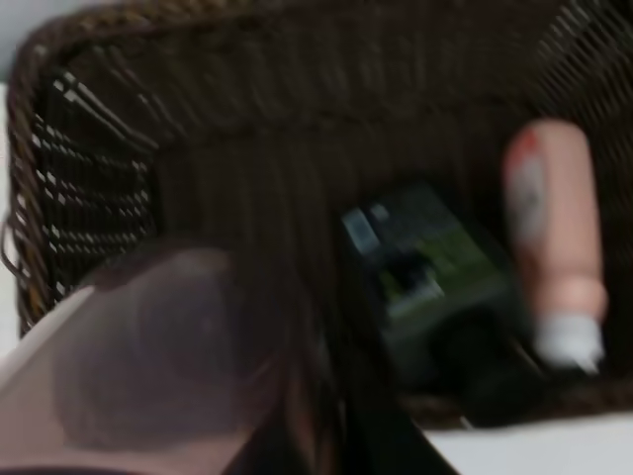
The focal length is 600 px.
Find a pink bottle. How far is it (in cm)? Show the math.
Location: (553, 243)
Endpoints: (540, 119), (571, 367)
Span in the image = sqrt((571 - 540)^2 + (367 - 119)^2) = 250 px
True span: about 11.6 cm
Distance from the camera = focal length * true span / span in the image = 600 * 11.6 / 250 = 27.8 cm
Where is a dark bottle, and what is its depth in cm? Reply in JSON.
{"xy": [419, 272], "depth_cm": 26.7}
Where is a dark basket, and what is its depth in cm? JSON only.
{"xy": [89, 177], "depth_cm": 32.6}
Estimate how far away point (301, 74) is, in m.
0.325
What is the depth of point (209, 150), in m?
0.358
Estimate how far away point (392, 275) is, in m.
0.272
